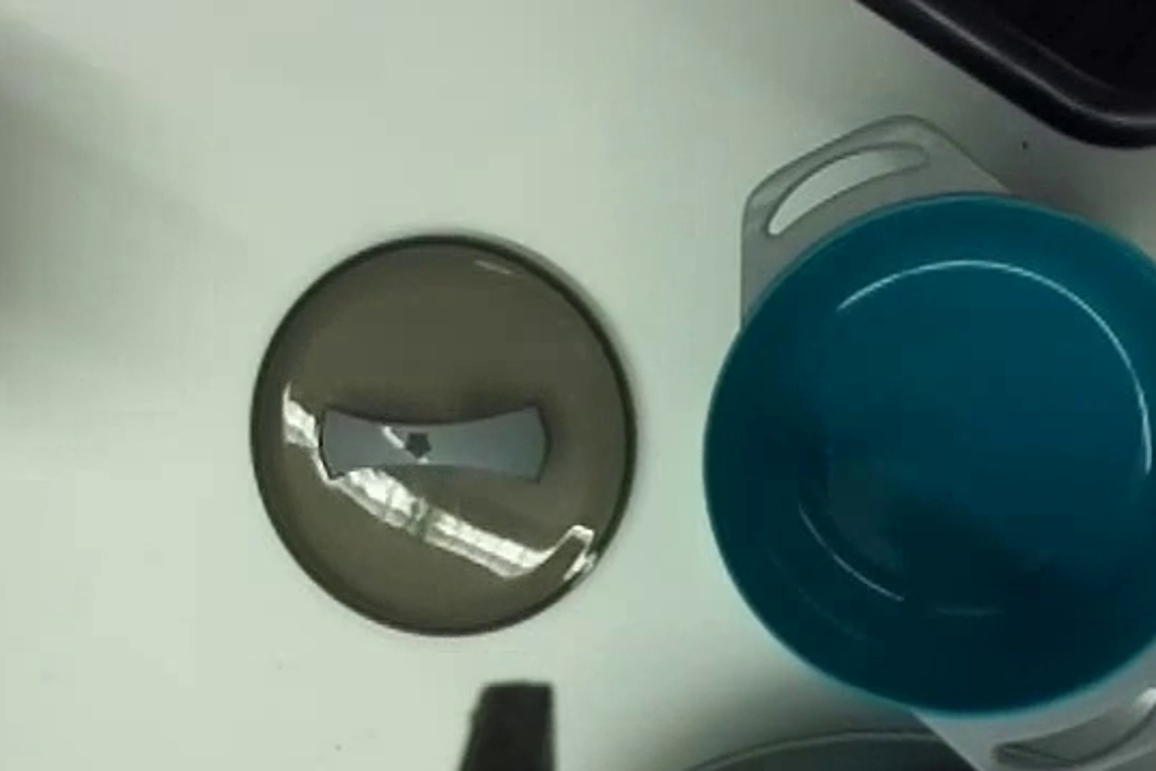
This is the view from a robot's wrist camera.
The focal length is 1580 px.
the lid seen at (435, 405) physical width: 4.4 inches
